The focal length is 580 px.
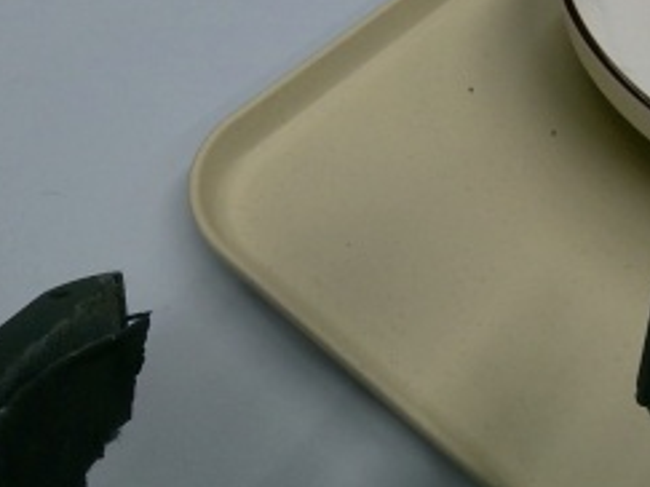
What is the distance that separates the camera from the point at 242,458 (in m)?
0.142

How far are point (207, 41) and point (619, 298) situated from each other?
0.174 meters

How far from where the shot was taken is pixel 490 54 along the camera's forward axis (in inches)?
8.31

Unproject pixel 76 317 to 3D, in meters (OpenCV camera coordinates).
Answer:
(-0.033, 0.010, 0.078)

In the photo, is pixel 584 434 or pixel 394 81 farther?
pixel 394 81

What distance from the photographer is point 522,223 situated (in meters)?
0.172

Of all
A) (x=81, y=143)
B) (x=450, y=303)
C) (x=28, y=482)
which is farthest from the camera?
(x=81, y=143)

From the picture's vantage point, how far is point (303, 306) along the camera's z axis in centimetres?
16.0

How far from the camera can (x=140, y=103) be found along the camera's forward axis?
213 millimetres

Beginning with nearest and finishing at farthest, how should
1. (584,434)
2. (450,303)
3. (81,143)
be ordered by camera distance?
(584,434) → (450,303) → (81,143)

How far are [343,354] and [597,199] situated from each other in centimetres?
9.3

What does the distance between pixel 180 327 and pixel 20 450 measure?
0.100 metres

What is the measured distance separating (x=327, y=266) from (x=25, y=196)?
10.5 cm

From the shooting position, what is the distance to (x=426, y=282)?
163mm

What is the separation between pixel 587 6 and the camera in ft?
0.667

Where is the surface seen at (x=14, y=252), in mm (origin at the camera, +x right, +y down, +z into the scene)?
(-96, 3, 181)

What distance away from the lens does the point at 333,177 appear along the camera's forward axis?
184mm

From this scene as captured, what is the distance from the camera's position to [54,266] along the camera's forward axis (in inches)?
6.98

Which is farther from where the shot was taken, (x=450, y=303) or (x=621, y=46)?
(x=621, y=46)

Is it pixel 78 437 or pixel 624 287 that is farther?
pixel 624 287

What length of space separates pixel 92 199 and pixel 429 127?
0.113 m

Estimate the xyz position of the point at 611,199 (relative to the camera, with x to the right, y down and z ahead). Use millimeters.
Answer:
(87, -13, 175)

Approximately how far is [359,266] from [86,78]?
13.3cm
